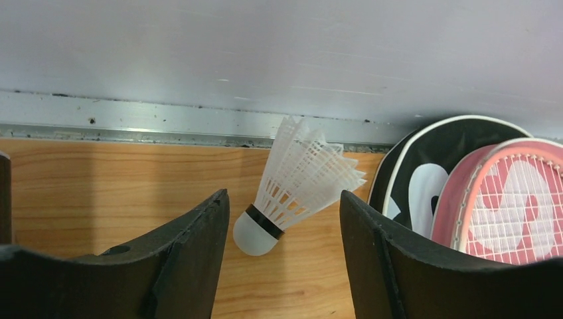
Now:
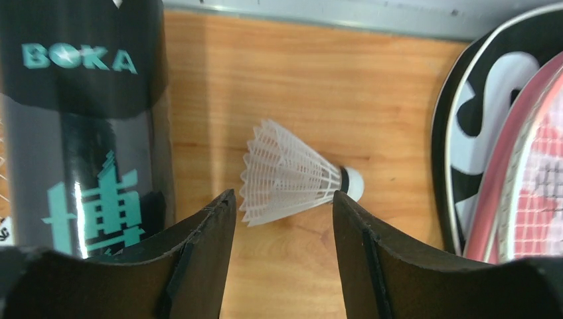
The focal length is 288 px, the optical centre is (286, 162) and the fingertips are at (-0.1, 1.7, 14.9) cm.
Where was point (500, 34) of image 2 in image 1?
[413, 144]
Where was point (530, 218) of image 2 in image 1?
out of view
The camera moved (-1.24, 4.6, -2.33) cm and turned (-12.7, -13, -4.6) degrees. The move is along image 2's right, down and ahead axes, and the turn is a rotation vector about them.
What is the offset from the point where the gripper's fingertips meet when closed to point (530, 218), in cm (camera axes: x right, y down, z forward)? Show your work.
Match in image 1: out of view, so can't triangulate
Estimated depth ≈ 18.1 cm
Right of the camera ≈ 15.6 cm
Down from the camera ≈ 3.6 cm
From the fingertips = (right, down, depth) - fingertips = (15.6, 3.6, 18.1) - (-0.1, 1.7, 14.9) = (15.7, 1.9, 3.2) cm
Is that point where the fingertips would close? no
